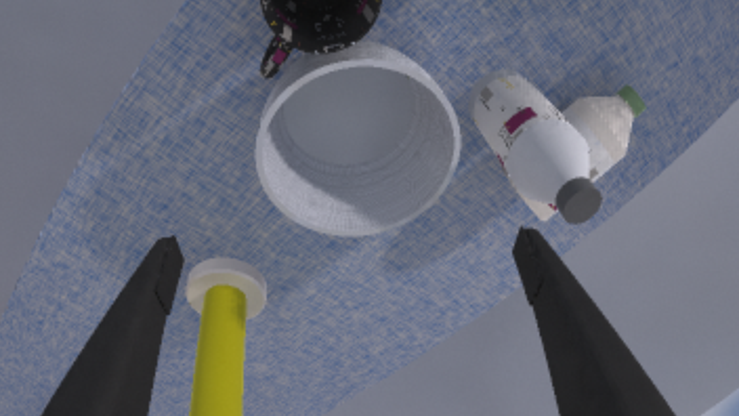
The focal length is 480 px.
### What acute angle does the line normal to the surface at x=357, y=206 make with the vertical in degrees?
about 84 deg

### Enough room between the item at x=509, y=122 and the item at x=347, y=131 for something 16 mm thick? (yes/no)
yes

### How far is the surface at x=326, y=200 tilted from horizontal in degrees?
about 83 deg

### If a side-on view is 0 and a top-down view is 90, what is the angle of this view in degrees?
about 51 deg

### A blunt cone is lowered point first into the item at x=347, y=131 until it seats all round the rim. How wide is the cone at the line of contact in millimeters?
about 139 mm

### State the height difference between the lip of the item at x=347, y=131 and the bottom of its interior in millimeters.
about 78 mm

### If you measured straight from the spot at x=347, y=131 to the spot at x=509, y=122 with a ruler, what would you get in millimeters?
about 141 mm

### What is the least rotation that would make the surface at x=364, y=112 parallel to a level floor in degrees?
about 0 deg

